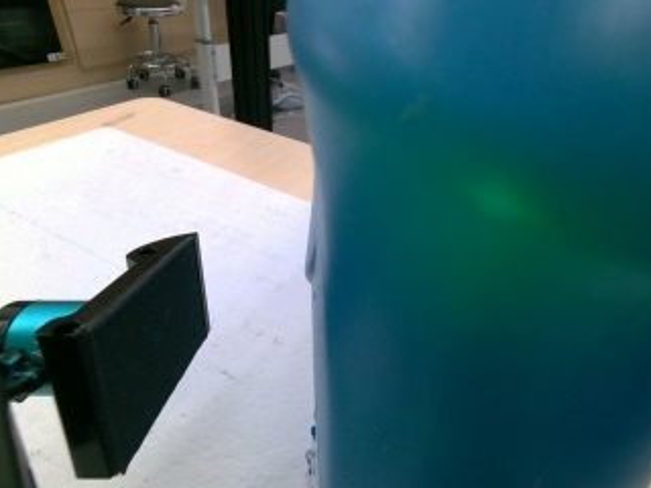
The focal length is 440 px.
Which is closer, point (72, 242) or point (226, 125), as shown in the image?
point (72, 242)

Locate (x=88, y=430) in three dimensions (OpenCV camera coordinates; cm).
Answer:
(-3.3, 2.6, 6.5)

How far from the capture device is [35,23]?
2.206 m

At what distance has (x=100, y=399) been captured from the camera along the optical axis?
0.210 feet

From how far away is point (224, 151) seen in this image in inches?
16.04

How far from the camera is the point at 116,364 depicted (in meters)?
0.067

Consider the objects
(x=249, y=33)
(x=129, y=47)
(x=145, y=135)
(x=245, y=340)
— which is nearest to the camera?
(x=245, y=340)

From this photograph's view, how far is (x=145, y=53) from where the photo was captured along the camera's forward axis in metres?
2.579

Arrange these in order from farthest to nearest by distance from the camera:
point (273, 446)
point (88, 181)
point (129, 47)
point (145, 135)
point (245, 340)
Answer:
point (129, 47)
point (145, 135)
point (88, 181)
point (245, 340)
point (273, 446)

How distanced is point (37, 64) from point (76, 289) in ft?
8.453

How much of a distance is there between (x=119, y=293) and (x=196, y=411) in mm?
127

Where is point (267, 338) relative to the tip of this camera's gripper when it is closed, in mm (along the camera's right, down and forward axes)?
(-46, 38, 102)

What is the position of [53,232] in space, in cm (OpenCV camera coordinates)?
(-16.2, -0.7, 27.7)

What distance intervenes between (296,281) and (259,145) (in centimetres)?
21.3

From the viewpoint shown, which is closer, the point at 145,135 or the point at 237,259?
the point at 237,259

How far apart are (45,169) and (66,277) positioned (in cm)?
13.8

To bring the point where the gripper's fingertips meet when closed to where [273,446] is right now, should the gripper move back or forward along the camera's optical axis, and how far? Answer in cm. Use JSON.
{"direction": "forward", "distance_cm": 5.8}

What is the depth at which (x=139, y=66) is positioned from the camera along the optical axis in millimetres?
2540

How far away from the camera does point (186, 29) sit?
2.650 metres

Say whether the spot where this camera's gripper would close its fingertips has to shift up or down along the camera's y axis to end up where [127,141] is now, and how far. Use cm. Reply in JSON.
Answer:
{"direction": "up", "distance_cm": 9.5}

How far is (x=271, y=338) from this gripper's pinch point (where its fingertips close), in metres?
0.118

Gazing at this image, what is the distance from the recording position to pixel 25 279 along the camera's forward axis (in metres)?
0.242

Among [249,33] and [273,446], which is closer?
[273,446]

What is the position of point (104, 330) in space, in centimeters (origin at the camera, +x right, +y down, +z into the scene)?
(-3.1, 1.2, 6.5)

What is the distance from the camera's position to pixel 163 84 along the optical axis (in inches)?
101.17

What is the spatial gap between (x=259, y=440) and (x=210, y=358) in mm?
47

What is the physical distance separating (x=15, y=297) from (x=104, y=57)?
2661 millimetres
